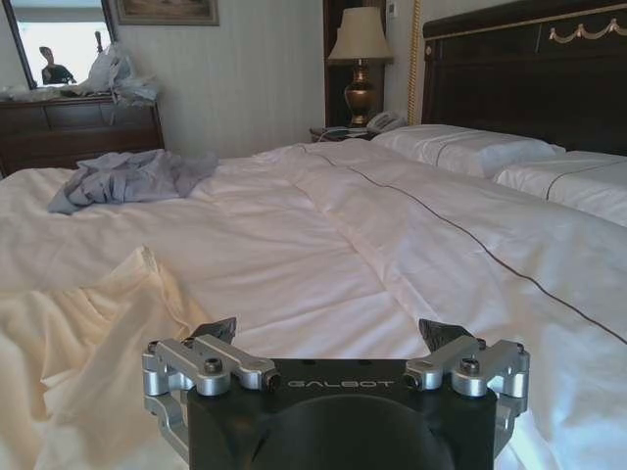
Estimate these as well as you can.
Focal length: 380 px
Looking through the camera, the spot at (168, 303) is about 2.1 feet away.
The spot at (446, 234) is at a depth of 2.4 feet.
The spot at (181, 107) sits 11.3 feet from the camera.
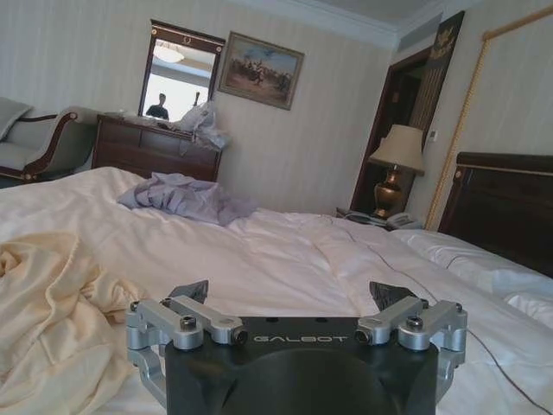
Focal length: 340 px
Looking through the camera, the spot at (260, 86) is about 11.9 feet away.
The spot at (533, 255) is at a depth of 5.1 feet.
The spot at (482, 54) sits 7.4 feet from the camera.
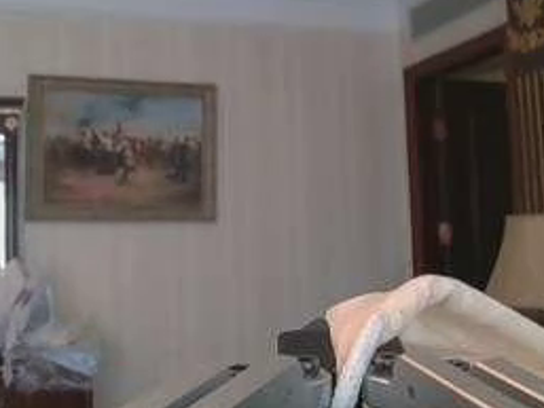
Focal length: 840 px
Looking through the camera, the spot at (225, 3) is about 12.4 feet away.
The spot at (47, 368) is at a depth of 9.6 feet.
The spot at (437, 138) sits 13.0 feet from the camera.
